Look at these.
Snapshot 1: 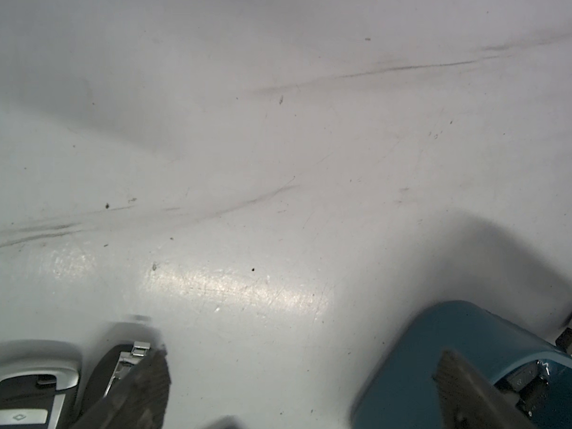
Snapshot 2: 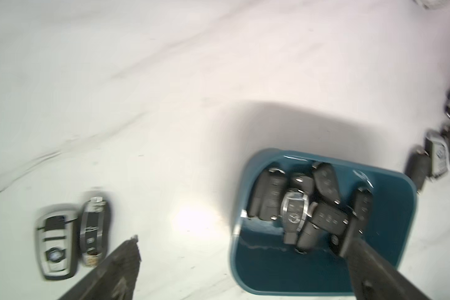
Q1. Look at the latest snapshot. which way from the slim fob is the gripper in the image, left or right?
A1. Left

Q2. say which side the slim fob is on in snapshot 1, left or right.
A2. Left

